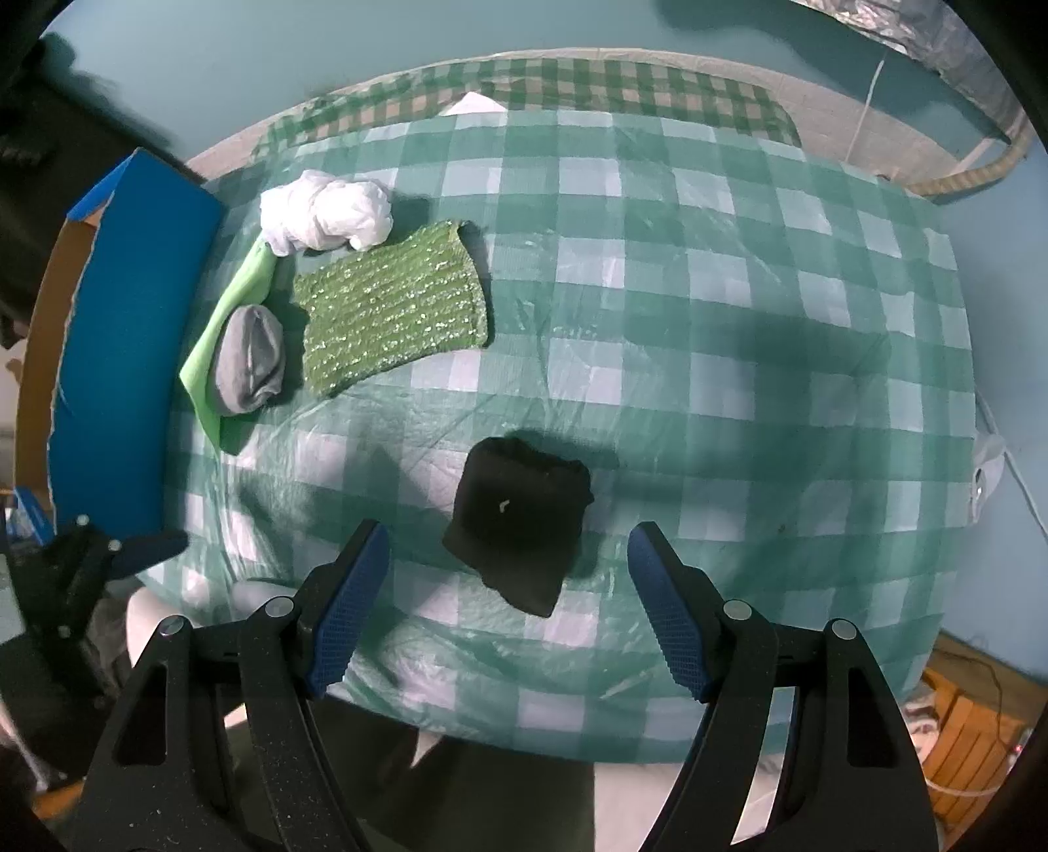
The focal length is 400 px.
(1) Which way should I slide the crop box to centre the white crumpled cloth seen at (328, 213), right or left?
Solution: Left.
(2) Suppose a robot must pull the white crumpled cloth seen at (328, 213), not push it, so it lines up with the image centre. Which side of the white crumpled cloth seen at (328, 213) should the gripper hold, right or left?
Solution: Right.
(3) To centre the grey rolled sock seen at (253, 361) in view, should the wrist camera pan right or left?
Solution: Left.
